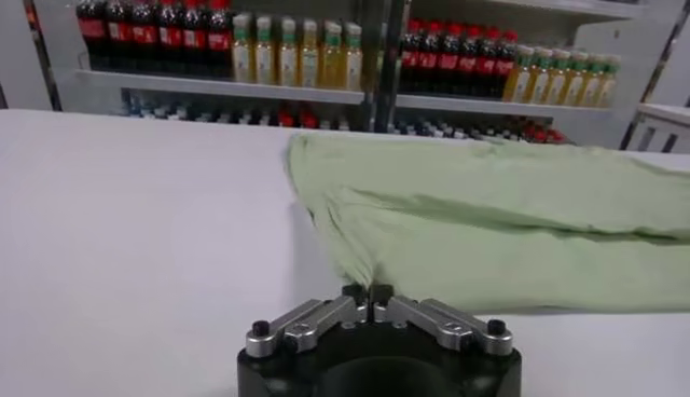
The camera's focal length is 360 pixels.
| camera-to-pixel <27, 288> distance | 214 mm |
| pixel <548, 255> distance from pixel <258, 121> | 1160 mm |
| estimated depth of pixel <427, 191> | 377 mm |
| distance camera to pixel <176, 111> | 1239 mm |
